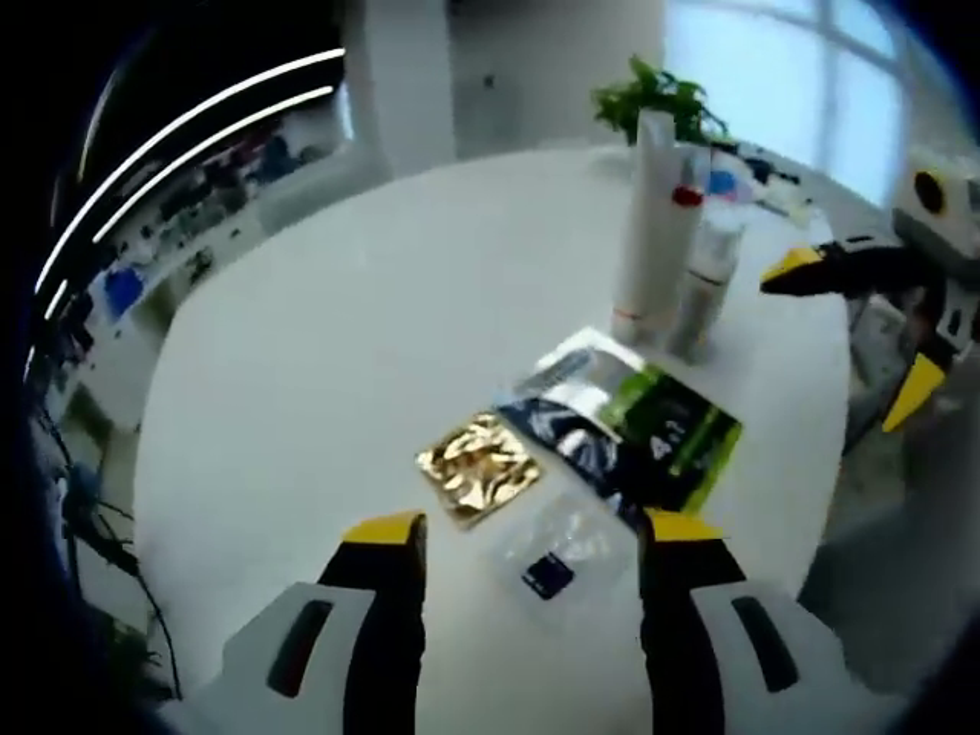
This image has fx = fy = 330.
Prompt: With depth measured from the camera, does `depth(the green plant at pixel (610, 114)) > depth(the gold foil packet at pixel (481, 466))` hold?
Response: yes

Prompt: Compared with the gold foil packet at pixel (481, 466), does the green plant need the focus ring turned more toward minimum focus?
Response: no

